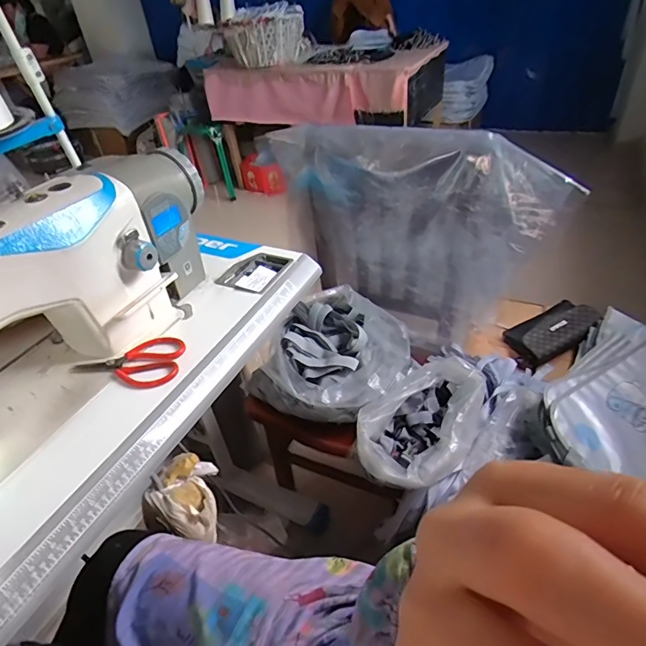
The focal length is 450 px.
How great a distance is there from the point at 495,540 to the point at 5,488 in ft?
1.98

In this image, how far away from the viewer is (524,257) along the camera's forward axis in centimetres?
88.6

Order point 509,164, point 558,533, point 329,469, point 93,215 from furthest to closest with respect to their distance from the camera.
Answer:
1. point 329,469
2. point 509,164
3. point 93,215
4. point 558,533

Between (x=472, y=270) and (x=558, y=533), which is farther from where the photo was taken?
(x=472, y=270)

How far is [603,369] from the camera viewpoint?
891mm

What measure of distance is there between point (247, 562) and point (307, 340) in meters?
0.45

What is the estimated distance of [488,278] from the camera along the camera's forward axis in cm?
96.6

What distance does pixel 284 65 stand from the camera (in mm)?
2267

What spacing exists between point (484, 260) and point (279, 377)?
1.578 ft

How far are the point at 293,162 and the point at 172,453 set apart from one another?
0.73 m

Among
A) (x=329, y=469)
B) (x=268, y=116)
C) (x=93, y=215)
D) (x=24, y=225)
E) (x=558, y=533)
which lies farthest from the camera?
(x=268, y=116)

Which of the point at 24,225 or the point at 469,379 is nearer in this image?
the point at 24,225

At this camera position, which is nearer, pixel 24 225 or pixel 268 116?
pixel 24 225

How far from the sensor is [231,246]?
2.928 feet

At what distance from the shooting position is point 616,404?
2.770 feet

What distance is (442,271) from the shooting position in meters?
1.01

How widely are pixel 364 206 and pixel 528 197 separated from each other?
0.34 m

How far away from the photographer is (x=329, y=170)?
3.253 ft

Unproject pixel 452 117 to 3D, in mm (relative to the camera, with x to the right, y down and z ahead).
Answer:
(739, -1176, 2592)

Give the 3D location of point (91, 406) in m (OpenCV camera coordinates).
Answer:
(-0.310, 0.111, 0.604)

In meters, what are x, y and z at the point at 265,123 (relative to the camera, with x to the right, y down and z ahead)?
(-0.325, -1.131, 2.560)

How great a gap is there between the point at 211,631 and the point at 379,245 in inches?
31.29

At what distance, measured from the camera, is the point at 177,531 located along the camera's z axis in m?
0.68
